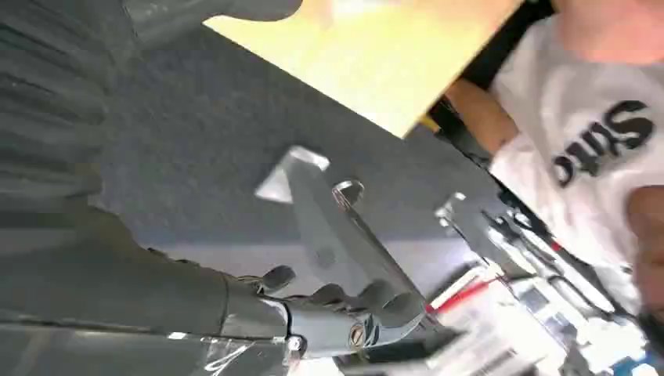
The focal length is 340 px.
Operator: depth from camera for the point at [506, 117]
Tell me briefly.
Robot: The point at [506, 117] has a depth from the camera of 74.2 centimeters.
